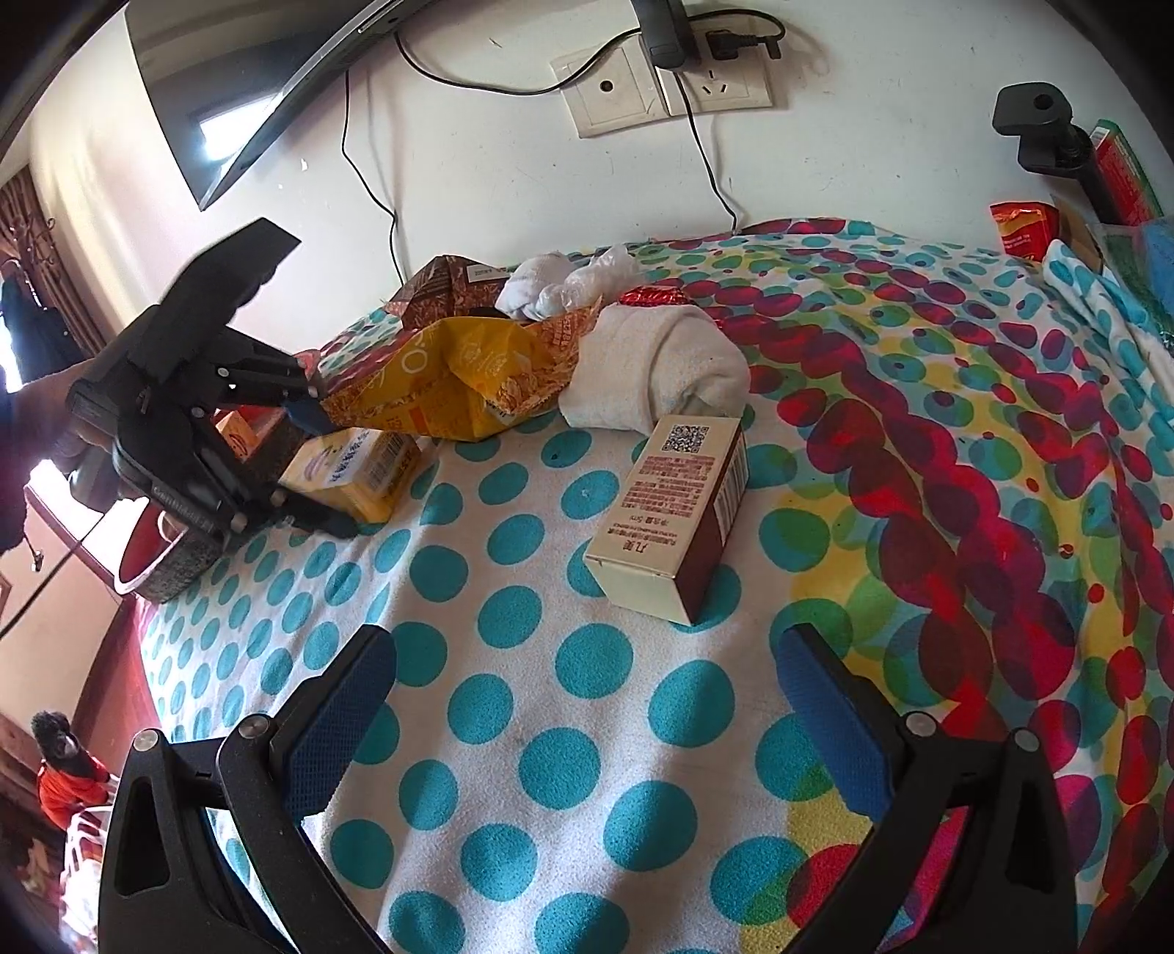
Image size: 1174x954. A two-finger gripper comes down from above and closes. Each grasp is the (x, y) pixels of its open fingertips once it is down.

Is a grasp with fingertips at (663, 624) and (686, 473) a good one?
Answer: No

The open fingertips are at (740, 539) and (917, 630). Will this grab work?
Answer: No

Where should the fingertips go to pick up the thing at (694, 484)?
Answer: [[558, 588], [794, 473]]

